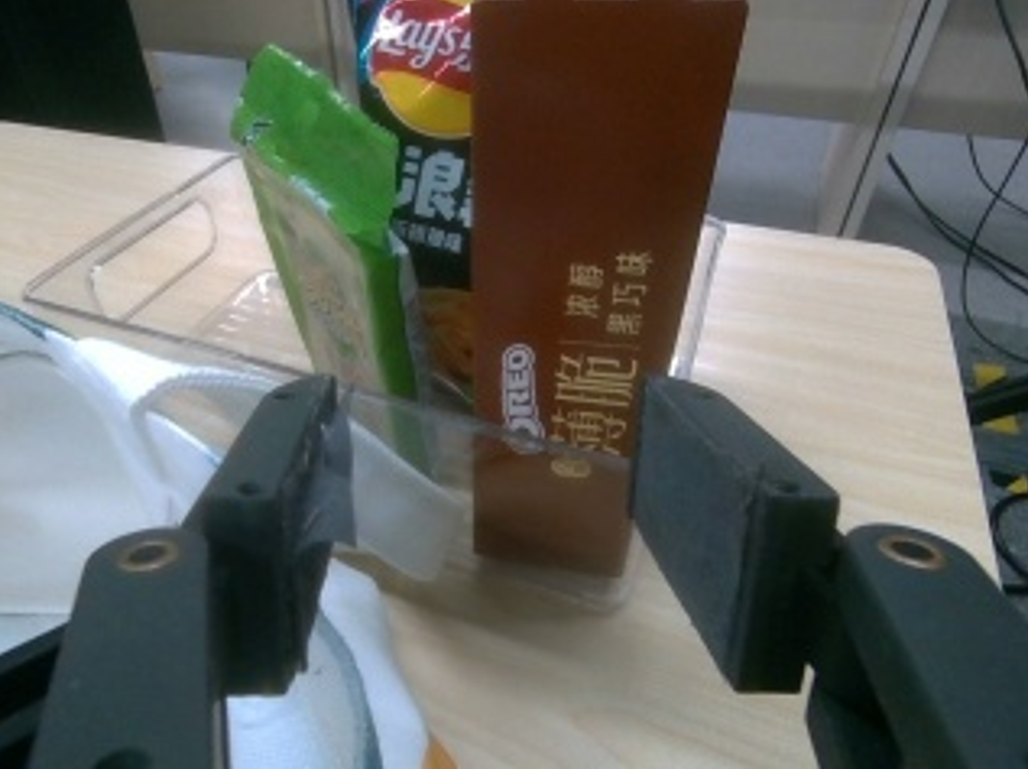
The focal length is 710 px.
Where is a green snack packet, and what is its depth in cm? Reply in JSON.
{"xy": [316, 150], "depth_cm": 20.6}
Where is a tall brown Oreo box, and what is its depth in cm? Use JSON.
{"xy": [604, 66], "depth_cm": 14.2}
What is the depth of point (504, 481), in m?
0.229
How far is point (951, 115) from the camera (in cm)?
126.6
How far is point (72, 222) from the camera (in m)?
0.502
